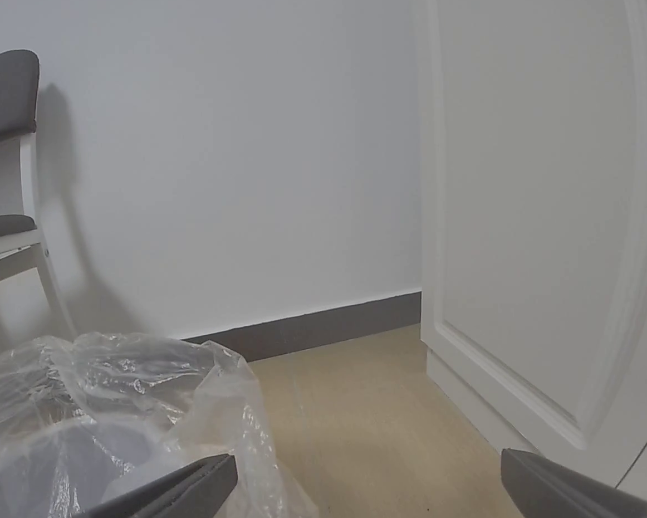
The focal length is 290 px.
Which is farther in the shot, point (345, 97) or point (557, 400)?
point (345, 97)

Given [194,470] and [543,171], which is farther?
[543,171]

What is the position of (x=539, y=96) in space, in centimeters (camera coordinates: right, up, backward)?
(18.9, 16.0, -20.8)

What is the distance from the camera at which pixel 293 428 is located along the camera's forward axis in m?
0.442

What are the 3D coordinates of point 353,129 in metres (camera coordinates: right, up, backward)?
(0.060, 0.281, -0.609)

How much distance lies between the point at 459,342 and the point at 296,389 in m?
0.336

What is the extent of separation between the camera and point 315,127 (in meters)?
0.592

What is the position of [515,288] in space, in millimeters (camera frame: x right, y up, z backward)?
(209, -26, -271)

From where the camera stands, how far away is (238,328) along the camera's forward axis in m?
0.643

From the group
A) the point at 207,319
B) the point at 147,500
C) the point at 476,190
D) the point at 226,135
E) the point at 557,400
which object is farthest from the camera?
the point at 207,319

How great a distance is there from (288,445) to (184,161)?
21.94 inches

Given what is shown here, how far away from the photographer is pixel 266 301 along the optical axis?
25.53 inches

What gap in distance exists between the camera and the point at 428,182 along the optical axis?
1.392 feet

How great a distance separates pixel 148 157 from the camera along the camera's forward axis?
1.757 ft

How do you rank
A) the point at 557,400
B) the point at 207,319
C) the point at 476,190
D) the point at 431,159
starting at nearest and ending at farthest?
the point at 557,400
the point at 476,190
the point at 431,159
the point at 207,319

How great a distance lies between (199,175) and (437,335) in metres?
0.544

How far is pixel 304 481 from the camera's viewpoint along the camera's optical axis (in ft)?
1.094

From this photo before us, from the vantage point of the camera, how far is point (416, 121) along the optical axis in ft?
2.071

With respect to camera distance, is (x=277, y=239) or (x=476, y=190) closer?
(x=476, y=190)

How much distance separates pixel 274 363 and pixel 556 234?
0.606 meters

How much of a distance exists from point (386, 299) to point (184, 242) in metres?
0.486

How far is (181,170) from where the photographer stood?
1.823 feet

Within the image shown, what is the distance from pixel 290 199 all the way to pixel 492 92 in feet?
1.411
